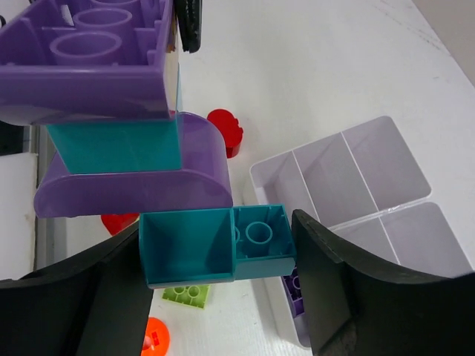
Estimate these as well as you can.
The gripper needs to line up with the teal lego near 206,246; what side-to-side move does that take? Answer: left by 0.3 inches
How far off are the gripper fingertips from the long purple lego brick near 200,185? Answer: 2.5 inches
